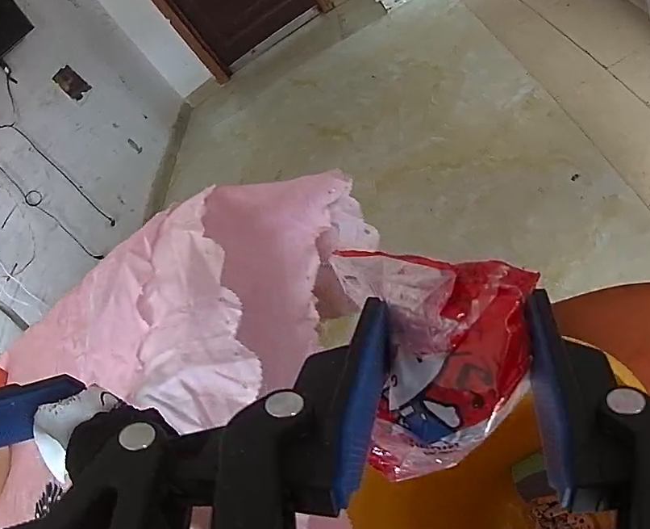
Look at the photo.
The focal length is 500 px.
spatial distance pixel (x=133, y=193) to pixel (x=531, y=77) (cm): 191.5
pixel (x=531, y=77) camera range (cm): 136.4
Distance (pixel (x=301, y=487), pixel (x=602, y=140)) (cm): 126.6
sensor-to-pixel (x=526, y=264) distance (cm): 104.7
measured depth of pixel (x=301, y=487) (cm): 7.4
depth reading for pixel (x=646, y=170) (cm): 94.9
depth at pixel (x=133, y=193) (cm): 236.0
